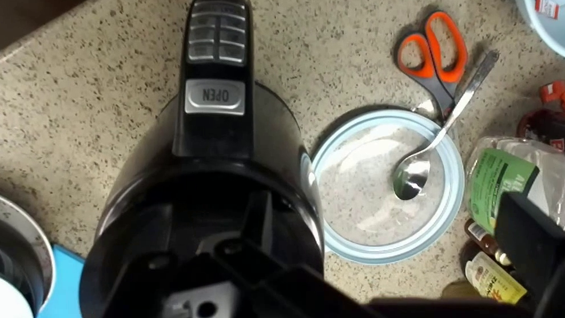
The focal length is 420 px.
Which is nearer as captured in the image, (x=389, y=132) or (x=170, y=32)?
(x=170, y=32)

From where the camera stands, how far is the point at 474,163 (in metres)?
0.475

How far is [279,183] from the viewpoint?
21.8 cm

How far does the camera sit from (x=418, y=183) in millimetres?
463

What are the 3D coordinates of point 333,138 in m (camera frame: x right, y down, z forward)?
(0.055, -0.023, 0.453)

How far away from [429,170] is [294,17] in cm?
23.0

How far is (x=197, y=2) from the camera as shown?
240 mm

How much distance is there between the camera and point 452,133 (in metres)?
0.468

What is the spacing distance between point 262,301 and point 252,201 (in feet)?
0.182

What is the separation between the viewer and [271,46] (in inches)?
16.88

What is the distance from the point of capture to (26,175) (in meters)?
0.443

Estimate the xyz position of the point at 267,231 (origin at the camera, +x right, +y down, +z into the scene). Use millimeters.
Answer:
(-5, 23, 133)

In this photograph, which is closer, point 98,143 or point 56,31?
point 56,31

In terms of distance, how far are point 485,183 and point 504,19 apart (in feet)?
0.586

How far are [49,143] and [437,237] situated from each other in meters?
0.437

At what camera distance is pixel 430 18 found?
1.385 ft

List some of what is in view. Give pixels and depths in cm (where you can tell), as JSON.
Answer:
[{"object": "spoon", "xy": [412, 179], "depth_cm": 46.1}, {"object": "kettle", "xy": [277, 128]}]
